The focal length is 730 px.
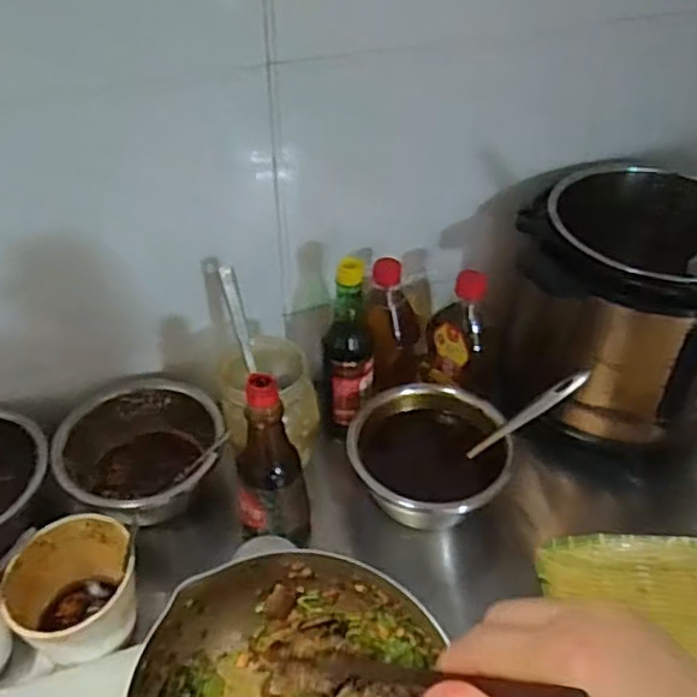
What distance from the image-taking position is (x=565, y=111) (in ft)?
2.765

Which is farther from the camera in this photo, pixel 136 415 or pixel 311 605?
pixel 136 415

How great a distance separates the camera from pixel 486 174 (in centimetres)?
86.3

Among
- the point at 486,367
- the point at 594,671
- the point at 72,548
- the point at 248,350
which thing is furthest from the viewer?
the point at 486,367

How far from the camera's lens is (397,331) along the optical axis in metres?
0.821

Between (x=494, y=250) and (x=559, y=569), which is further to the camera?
(x=494, y=250)

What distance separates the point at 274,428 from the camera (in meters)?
0.689

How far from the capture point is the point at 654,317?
0.752m

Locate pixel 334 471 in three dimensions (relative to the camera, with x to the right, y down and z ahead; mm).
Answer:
(-17, 153, 908)

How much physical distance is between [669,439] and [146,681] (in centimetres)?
76.3

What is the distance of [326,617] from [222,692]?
8.2 centimetres

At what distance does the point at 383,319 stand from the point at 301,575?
0.381 metres

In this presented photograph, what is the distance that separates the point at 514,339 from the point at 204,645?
541 millimetres

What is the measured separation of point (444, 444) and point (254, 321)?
0.965 feet

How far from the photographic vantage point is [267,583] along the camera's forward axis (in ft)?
1.626

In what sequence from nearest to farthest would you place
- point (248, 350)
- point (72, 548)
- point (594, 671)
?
point (594, 671)
point (72, 548)
point (248, 350)

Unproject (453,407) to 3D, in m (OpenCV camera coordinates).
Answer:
(0.113, 0.064, 0.785)

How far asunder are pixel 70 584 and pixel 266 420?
0.251m

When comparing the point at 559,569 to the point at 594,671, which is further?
the point at 559,569

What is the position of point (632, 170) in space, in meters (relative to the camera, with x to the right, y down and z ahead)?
(0.315, -0.198, 0.809)

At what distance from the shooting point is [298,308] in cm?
86.5

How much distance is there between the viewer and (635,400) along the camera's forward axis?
31.09 inches

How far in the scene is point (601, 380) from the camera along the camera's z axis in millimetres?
809
